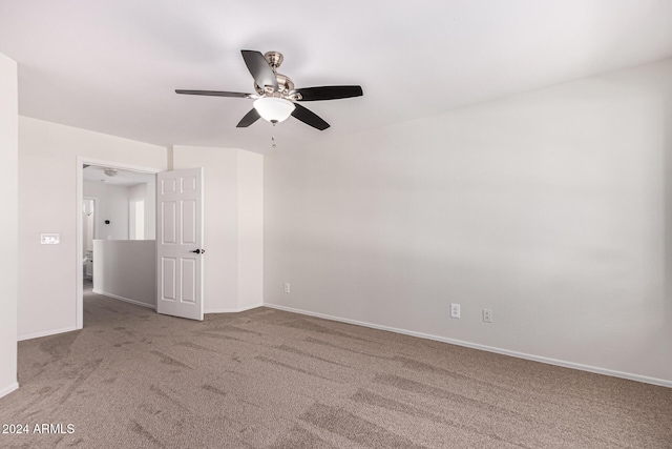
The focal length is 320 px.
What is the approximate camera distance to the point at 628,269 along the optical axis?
2.46m

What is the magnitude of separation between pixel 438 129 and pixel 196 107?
7.97 feet

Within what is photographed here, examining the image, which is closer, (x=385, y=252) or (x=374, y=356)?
(x=374, y=356)

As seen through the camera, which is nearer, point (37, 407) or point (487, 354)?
point (37, 407)

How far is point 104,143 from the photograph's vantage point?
400 centimetres

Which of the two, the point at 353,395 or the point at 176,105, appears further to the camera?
the point at 176,105

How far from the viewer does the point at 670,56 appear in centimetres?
232

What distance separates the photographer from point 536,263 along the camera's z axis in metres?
2.83

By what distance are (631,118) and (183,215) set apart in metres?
4.73

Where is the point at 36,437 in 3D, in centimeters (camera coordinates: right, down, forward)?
(-163, 116, 176)

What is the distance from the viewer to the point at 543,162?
9.20 feet

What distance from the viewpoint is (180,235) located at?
4.34 m

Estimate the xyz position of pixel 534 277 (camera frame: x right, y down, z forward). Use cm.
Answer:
(174, 46, 283)

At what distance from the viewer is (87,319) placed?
4.24 meters

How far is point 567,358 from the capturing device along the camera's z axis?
8.80 feet

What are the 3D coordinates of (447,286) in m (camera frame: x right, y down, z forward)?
(1.14, 0.63, 3.29)

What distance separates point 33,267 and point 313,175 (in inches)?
129

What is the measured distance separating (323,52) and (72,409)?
9.23 ft

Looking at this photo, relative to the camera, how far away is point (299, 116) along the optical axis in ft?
8.34

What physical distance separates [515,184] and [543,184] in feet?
0.72

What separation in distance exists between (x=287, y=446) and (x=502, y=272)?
7.62 ft

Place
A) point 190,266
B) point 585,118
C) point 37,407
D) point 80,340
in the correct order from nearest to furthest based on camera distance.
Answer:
point 37,407, point 585,118, point 80,340, point 190,266

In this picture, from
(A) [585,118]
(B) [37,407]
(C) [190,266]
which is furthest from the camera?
(C) [190,266]
